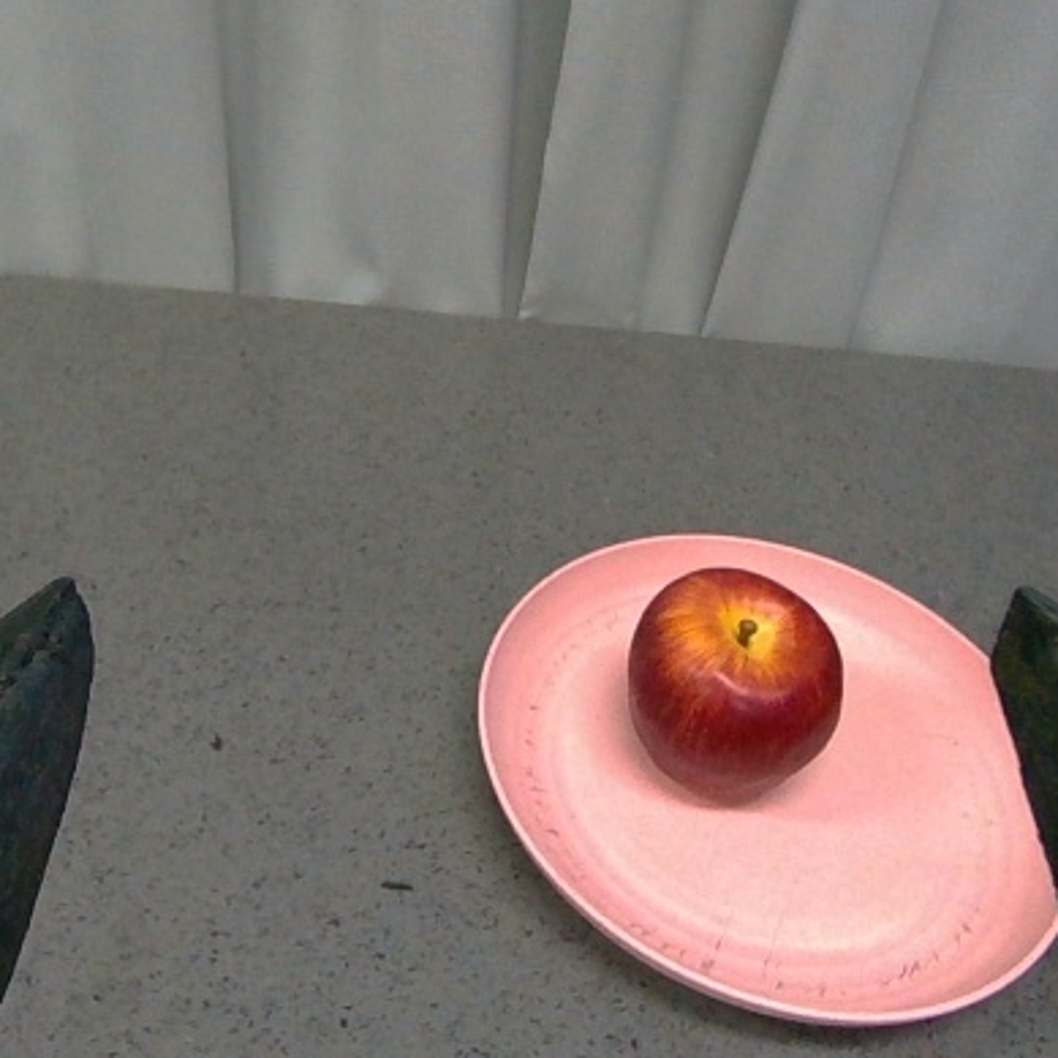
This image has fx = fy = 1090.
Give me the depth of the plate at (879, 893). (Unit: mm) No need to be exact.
It's roughly 389 mm from the lens.
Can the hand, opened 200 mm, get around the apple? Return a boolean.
true
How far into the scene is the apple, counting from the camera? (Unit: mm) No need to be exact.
Roughly 390 mm from the viewpoint.
